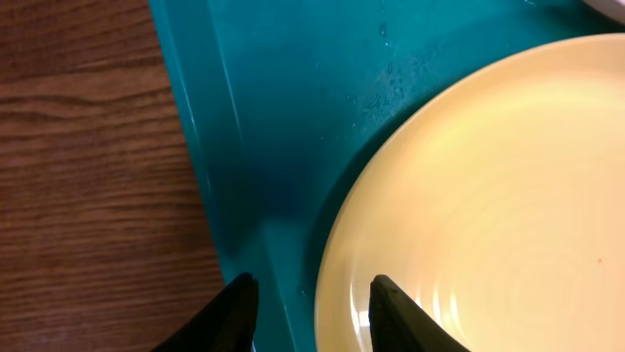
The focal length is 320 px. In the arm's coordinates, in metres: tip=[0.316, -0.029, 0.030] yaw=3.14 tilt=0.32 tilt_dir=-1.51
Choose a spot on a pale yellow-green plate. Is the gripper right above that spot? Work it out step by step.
Pale yellow-green plate: pixel (482, 213)
Going straight down, the gripper lands at: (312, 247)
Offset right in the image ≈ 0.065 m
Offset up in the image ≈ 0.016 m
Image right, in the arm's axes = (cos(yaw), sin(yaw)) = (cos(3.14), sin(3.14)) = (-1.000, 0.002)
Image up, in the arm's axes = (-sin(yaw), cos(yaw)) = (-0.002, -1.000)
Move = offset right × image right + offset up × image up = 0.065 × (-1.000, 0.002) + 0.016 × (-0.002, -1.000) = (-0.065, -0.016) m
New position = tip + move = (0.316, -0.029) + (-0.065, -0.016) = (0.251, -0.045) m
Length of the move = √((-0.065)² + (-0.016)²) = 0.067 m
Lined up (within 0.02 m)? 0.067 ≥ 0.02, so no
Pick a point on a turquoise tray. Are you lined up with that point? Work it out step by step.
Turquoise tray: pixel (303, 74)
Going straight down, the gripper lands at: (312, 247)
Offset right in the image ≈ -0.004 m
Offset up in the image ≈ 0.068 m
Image right, in the arm's axes = (cos(yaw), sin(yaw)) = (cos(3.14), sin(3.14)) = (-1.000, 0.002)
Image up, in the arm's axes = (-sin(yaw), cos(yaw)) = (-0.002, -1.000)
Move = offset right × image right + offset up × image up = -0.004 × (-1.000, 0.002) + 0.068 × (-0.002, -1.000) = (0.004, -0.068) m
New position = tip + move = (0.316, -0.029) + (0.004, -0.068) = (0.320, -0.097) m
Length of the move = √(0.004² + (-0.068)²) = 0.068 m
Lined up (within 0.02 m)? 0.068 ≥ 0.02, so no
